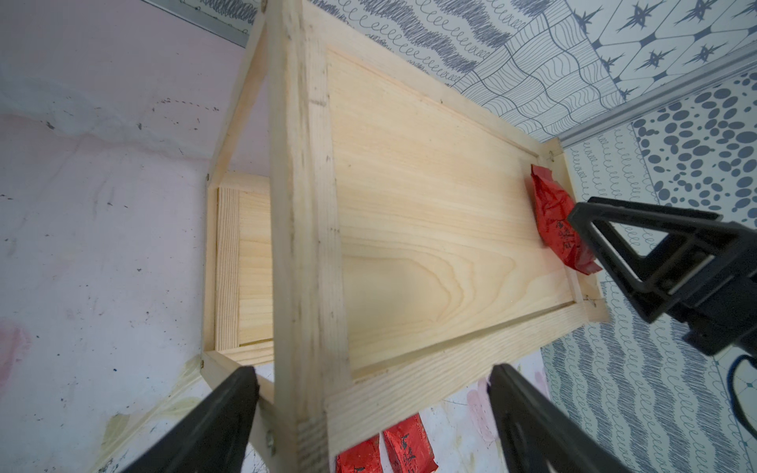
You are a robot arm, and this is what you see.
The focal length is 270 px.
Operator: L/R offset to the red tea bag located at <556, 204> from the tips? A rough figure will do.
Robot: Right 6 inches.
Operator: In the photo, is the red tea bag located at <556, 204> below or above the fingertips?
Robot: Above.
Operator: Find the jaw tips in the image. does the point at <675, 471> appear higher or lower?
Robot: Lower.
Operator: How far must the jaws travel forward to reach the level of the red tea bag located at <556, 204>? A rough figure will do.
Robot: Around 6 inches.
